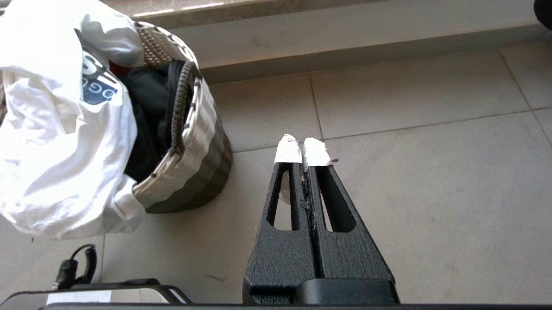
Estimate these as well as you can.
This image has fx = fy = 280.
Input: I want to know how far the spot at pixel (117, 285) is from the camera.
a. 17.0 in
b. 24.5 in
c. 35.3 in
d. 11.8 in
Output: a
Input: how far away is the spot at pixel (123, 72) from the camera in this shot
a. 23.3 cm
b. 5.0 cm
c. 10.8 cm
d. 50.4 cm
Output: d
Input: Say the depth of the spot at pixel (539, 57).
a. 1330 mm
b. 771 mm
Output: b
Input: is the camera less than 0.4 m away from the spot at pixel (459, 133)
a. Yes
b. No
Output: b
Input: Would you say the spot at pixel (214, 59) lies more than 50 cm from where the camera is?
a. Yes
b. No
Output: a
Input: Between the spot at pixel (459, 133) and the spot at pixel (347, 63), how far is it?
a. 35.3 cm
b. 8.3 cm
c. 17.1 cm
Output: a
